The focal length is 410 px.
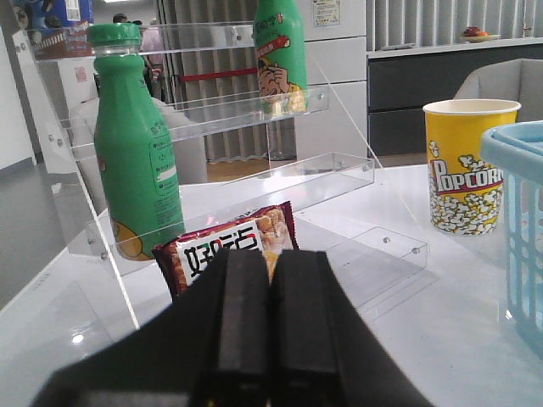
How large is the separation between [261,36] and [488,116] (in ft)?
0.98

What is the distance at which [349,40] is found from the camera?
3272 mm

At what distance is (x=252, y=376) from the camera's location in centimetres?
7.1

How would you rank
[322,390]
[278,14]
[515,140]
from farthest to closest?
[278,14], [515,140], [322,390]

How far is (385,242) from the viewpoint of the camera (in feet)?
1.94

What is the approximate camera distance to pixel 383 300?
1.519 ft

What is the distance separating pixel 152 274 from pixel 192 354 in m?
0.53

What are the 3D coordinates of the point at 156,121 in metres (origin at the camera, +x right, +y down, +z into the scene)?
(-0.100, -0.054, 0.360)

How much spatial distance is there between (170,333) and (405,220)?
0.63m

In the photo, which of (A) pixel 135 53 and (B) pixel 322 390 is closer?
(B) pixel 322 390

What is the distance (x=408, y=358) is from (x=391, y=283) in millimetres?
124

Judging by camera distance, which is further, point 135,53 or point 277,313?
point 135,53

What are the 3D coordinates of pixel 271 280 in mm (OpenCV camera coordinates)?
(0, 24, 105)

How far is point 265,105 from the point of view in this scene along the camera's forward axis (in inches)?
19.52

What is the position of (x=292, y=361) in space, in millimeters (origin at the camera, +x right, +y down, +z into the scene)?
(3, 30, 71)

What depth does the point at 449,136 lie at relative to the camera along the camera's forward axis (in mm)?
549

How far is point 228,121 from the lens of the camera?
47.4 cm

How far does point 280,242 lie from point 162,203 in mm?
115

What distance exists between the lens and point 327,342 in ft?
0.25

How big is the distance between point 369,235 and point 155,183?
14.25 inches

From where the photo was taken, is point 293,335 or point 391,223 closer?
point 293,335

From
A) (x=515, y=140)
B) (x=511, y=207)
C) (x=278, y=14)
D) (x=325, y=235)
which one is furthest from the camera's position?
(x=325, y=235)

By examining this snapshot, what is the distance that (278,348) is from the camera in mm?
76
